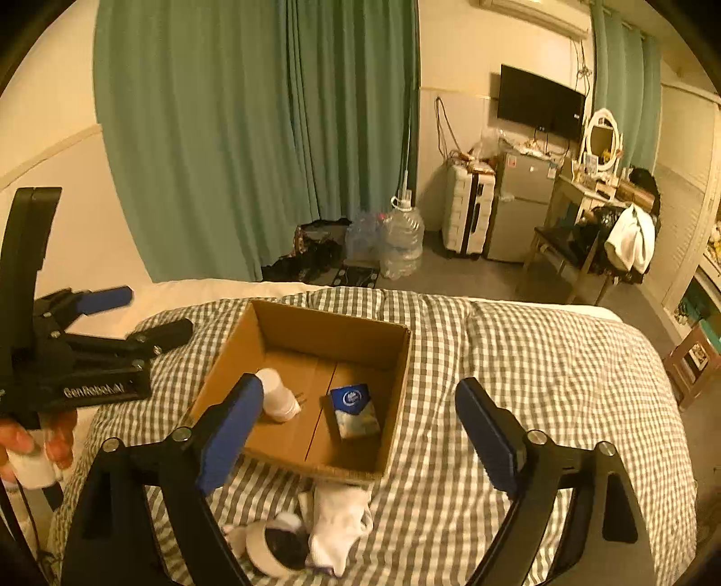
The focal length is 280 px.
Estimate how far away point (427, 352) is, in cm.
41.9
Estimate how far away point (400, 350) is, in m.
0.370
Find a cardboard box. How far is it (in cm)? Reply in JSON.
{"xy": [319, 353], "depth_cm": 41.7}
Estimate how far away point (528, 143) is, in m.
1.503
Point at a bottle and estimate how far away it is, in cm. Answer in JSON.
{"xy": [404, 228], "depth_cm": 154.6}
